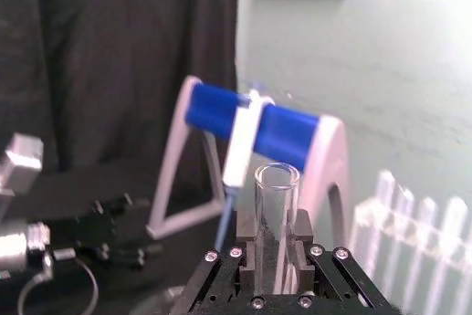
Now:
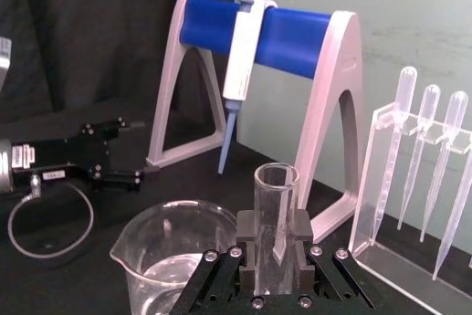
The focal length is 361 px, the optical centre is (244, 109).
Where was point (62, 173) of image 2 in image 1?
[72, 252]
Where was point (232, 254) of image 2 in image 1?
on the gripper
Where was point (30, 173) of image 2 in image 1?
[43, 252]
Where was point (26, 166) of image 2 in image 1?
[42, 247]
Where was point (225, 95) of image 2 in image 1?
[224, 180]
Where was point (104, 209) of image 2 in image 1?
[106, 281]
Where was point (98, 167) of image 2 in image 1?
[105, 247]
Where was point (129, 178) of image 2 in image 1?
[133, 258]
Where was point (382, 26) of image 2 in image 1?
[372, 104]
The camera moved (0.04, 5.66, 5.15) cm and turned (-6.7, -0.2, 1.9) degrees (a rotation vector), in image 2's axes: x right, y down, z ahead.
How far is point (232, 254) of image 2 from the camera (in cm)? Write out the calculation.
Same point in image 1: it moves with the camera, so can't triangulate
Depth by eye ≈ 13.9 cm
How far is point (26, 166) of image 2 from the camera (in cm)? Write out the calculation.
Same point in image 1: (42, 247)
Lens distortion: small
Without the rotation = (42, 247) rotated by (6.7, 0.2, -1.9) degrees = (55, 207)
Shift in y = 207 - 166 = 41 px
Pixels from centre = 207 - 109 = 98 px
Depth = (focal length × move down - pixels from centre × move ahead) / shift = (361 × 5.66 - 98 × 5.15) / 41 = (2043.26 - 504.7) / 41 = 1538.56 / 41 = 37.5 cm
